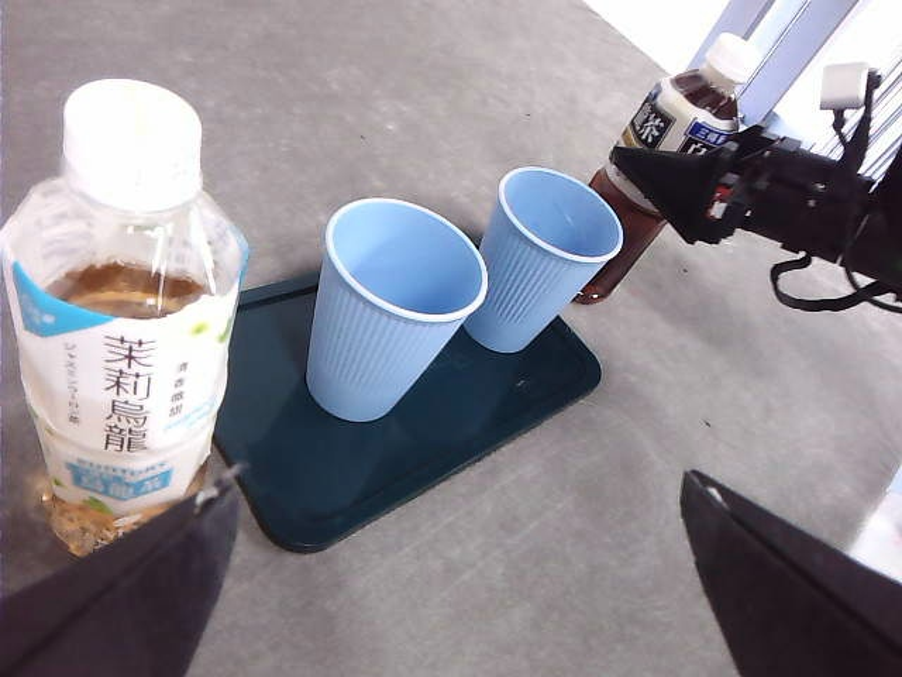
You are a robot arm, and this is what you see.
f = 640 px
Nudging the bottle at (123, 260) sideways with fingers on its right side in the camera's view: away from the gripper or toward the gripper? Away from the gripper.
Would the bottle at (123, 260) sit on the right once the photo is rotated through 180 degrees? Yes.
